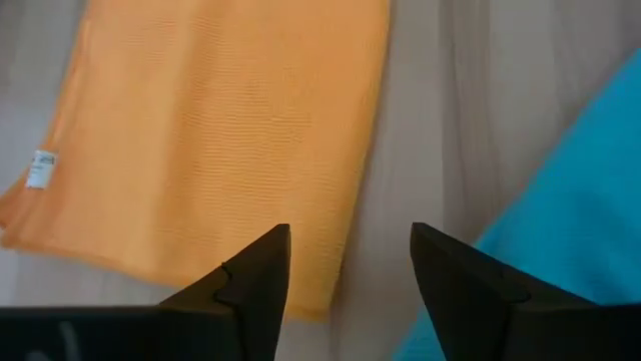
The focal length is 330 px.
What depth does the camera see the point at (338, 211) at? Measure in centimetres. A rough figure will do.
15 cm
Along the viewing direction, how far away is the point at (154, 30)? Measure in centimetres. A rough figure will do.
20 cm
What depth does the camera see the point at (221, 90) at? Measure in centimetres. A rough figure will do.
17 cm
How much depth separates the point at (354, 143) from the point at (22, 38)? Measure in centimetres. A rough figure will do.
8 cm
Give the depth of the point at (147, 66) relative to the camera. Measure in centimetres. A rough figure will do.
19 cm
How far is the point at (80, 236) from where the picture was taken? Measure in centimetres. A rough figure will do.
18 cm
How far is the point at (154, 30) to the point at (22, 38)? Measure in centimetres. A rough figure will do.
11 cm
